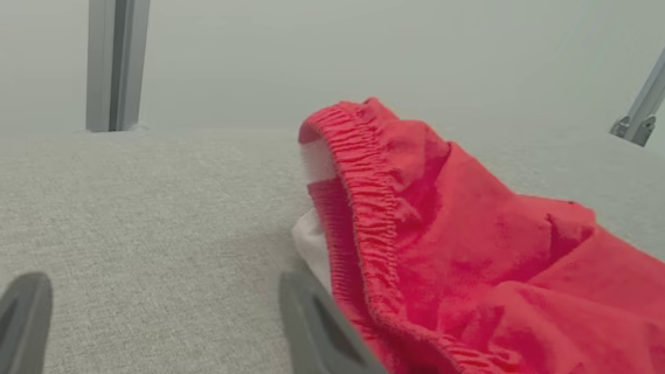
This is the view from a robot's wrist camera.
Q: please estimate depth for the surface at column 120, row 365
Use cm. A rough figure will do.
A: 19 cm
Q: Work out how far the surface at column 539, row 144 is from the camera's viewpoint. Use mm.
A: 543 mm
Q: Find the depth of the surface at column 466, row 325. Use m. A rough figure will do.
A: 0.21 m
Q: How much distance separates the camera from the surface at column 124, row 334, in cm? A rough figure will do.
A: 20 cm
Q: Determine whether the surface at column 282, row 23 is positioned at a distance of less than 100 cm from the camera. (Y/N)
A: Y
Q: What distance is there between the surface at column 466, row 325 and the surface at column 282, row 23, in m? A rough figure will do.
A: 0.59 m
